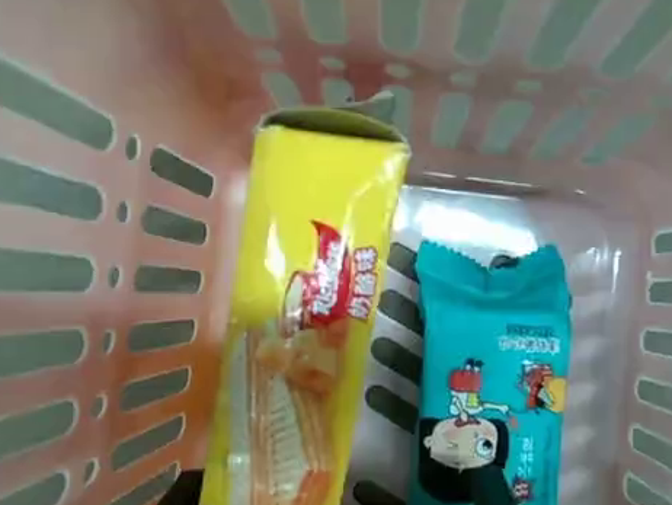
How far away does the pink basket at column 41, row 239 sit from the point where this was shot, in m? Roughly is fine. Approx. 0.12 meters.
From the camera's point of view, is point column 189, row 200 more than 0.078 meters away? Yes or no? Yes.
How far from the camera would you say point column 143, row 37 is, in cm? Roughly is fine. Approx. 13 centimeters.
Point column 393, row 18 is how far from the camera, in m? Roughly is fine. Approx. 0.12 meters.
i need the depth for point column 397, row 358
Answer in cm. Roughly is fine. Approx. 21 centimeters.
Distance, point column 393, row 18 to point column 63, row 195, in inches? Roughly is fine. Approx. 3 inches.
